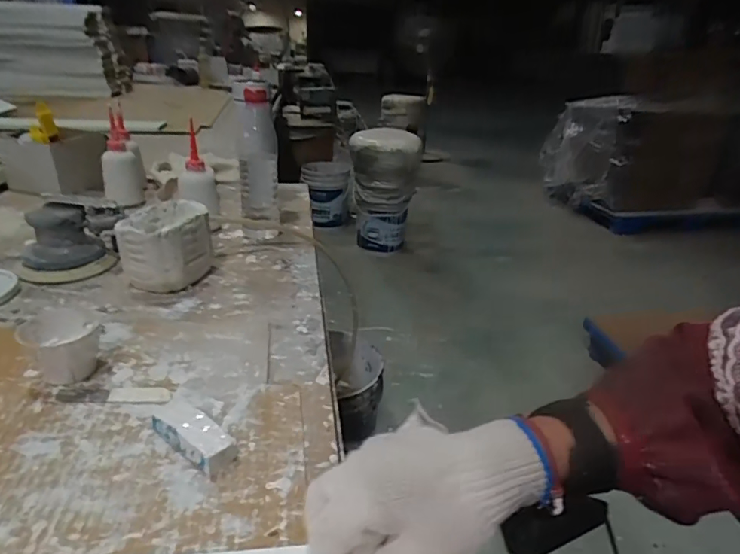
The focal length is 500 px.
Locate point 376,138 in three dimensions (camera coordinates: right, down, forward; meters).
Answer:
(0.035, -0.761, 2.752)

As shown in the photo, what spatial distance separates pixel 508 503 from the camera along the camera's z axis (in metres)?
0.260

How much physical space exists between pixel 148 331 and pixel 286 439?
0.730 feet

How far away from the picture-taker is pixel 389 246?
288.5 cm

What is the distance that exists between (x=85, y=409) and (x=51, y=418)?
2.4cm

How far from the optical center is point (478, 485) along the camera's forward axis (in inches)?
10.12

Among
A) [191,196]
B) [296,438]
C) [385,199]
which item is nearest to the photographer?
[296,438]

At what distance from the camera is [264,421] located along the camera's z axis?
41.4 centimetres

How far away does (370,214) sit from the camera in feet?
9.280

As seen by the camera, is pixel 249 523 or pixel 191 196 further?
pixel 191 196

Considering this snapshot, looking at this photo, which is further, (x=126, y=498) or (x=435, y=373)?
(x=435, y=373)

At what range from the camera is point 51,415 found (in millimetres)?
406

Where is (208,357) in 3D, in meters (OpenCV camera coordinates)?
(-0.158, 0.078, 0.489)

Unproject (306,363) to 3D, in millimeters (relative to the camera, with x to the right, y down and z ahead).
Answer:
(-64, 86, 500)

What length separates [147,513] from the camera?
32.9 centimetres

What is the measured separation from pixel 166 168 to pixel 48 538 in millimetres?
871

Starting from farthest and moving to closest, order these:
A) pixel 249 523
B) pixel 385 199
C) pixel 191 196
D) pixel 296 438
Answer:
1. pixel 385 199
2. pixel 191 196
3. pixel 296 438
4. pixel 249 523

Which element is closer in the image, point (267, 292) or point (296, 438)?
point (296, 438)

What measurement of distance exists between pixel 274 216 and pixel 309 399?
40.1cm

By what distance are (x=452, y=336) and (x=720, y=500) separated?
1850 mm

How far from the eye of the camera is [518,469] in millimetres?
264

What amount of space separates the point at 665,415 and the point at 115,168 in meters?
0.879

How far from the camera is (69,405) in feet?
1.370
